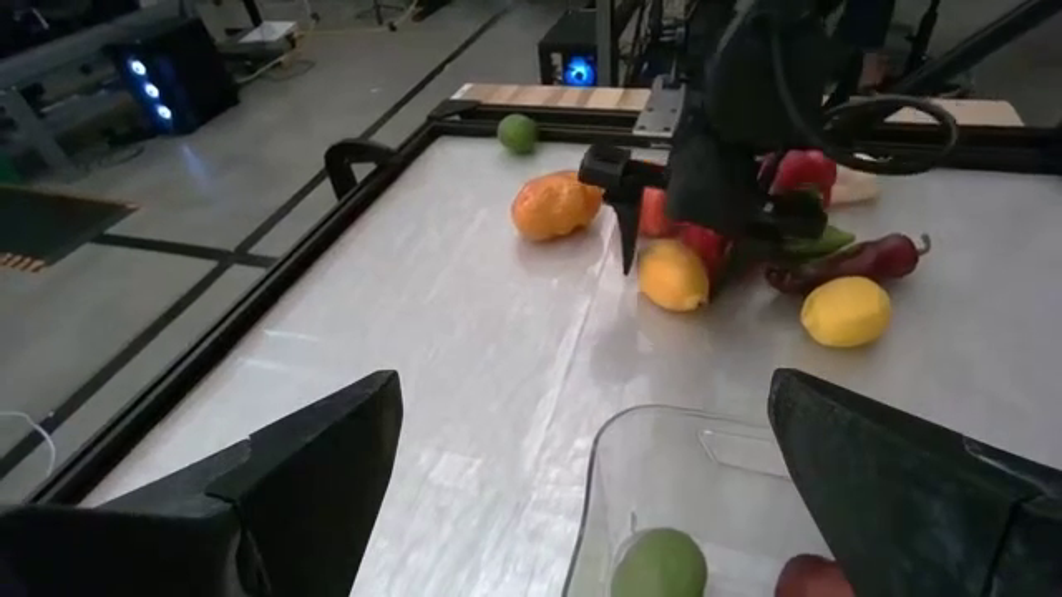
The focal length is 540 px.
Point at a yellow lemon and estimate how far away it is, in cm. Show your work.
Position in the image: (672, 276)
Edges: (673, 241), (673, 310)
Size in the image = 310 − 241 = 69 px
Real size ≈ 5.8 cm
Distance = focal length × real size ÷ size in the image = 540 × 5.8 ÷ 69 = 45.4 cm
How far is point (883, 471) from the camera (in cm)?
7.7
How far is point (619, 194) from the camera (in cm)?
40.1
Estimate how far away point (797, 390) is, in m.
0.098
